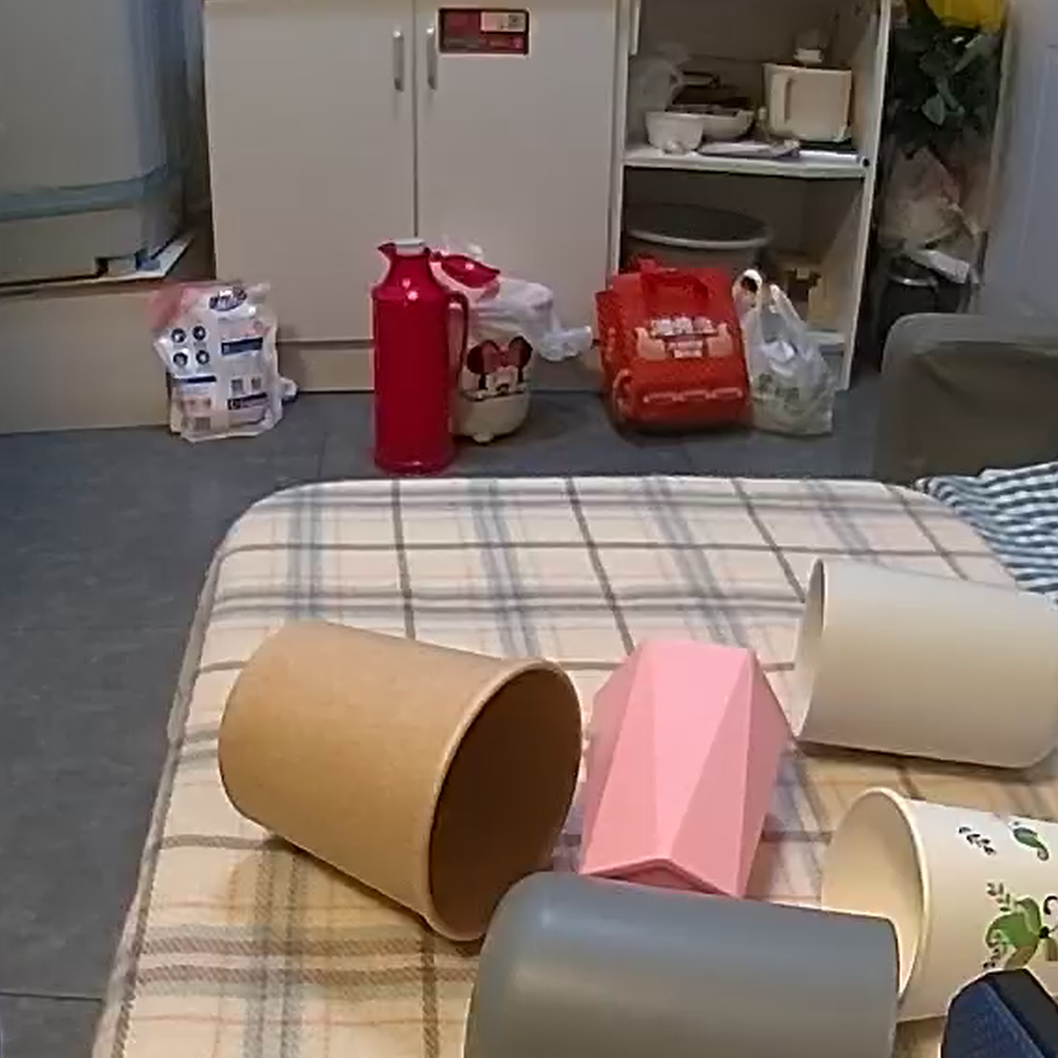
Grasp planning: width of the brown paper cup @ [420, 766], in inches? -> 3.0 inches
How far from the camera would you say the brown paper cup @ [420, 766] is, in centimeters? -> 31.8 centimeters
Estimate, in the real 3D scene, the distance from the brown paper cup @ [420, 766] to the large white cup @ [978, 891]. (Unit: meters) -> 0.161 meters
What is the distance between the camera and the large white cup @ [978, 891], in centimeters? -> 28.9 centimeters
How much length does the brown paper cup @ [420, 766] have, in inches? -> 4.6 inches
